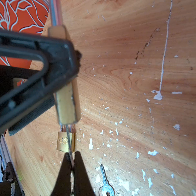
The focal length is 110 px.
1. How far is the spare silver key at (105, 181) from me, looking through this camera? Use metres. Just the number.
0.195
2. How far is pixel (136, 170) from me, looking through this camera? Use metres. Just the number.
0.180
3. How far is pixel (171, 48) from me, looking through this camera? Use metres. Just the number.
0.198
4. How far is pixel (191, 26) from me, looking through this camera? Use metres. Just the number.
0.192
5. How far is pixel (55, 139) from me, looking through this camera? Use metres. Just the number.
0.282
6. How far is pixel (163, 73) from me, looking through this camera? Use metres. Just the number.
0.194
